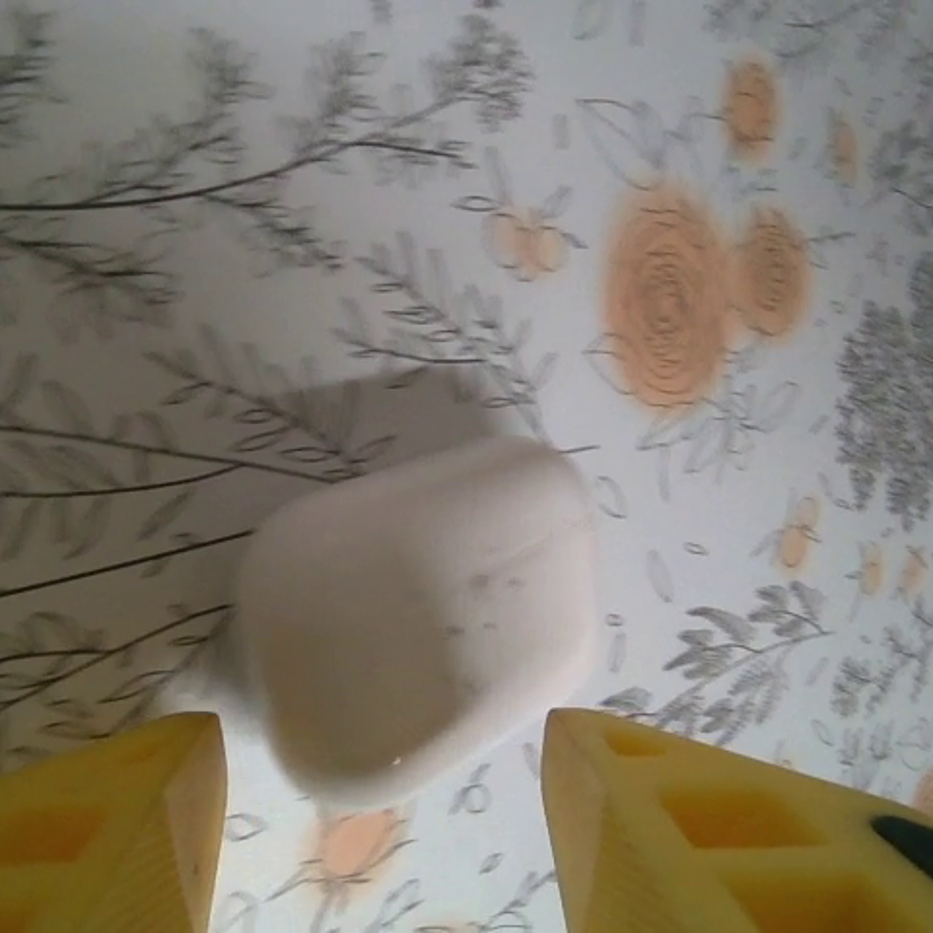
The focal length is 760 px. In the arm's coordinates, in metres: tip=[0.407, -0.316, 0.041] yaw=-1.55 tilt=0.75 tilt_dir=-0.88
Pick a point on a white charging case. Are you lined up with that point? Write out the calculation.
White charging case: at (413, 613)
Where the gripper would land if it went straight down: (368, 736)
Gap right in the image: about 0.005 m
Gap up in the image: about 0.015 m
Image right, in the arm's axes = (cos(yaw), sin(yaw)) = (cos(-1.55), sin(-1.55)) = (0.021, -1.000)
Image up, in the arm's axes = (-sin(yaw), cos(yaw)) = (1.000, 0.021)
Move = gap right * image right + gap up * image up = 0.005 * (0.021, -1.000) + 0.015 * (1.000, 0.021) = (0.015, -0.005) m
Target = tip + move = (0.407, -0.316) + (0.015, -0.005) = (0.422, -0.321) m
Distance to move = sqrt(0.015^2 + (-0.005)^2) = 0.016 m
Lined up (within 0.02 m)? 0.016 < 0.02, so yes
